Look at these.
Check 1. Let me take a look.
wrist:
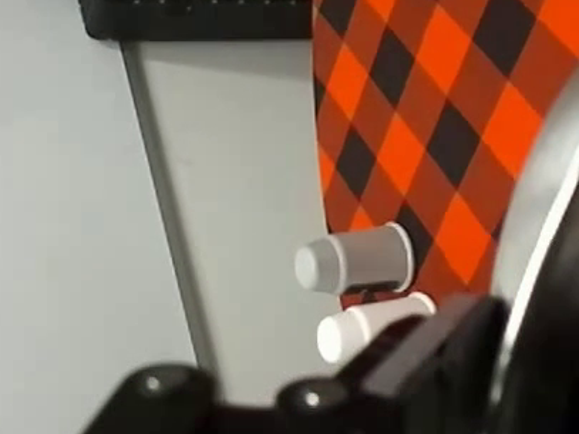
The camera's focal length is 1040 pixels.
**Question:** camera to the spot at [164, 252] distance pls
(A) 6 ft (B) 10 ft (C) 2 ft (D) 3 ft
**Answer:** (A) 6 ft

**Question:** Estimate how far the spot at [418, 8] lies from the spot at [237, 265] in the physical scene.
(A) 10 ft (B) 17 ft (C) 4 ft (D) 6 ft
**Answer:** (C) 4 ft

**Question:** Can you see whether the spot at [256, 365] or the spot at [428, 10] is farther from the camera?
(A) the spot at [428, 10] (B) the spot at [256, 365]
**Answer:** (B) the spot at [256, 365]

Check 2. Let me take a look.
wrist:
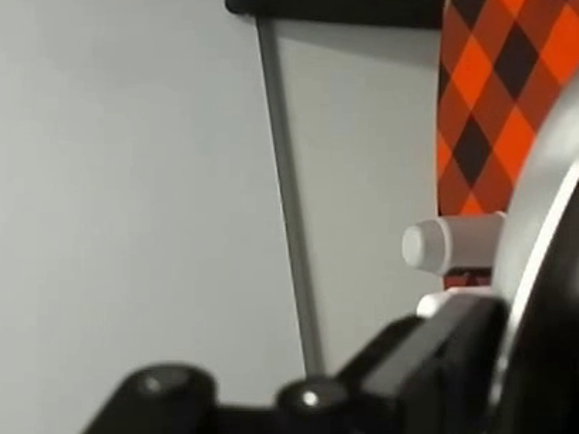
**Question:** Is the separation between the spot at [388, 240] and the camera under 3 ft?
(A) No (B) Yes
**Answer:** (A) No

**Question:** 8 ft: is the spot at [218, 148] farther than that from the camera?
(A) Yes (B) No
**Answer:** (B) No

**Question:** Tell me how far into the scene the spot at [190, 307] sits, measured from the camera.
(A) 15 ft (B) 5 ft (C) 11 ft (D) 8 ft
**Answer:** (B) 5 ft

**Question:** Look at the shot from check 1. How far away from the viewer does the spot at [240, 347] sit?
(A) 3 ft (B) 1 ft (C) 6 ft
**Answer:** (C) 6 ft

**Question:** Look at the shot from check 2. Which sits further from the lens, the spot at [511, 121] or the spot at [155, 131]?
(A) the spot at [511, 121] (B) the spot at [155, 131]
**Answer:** (B) the spot at [155, 131]

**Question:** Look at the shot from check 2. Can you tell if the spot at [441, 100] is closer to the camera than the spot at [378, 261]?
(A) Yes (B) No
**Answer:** (A) Yes

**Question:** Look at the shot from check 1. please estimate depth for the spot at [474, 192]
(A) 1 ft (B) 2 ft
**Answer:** (B) 2 ft

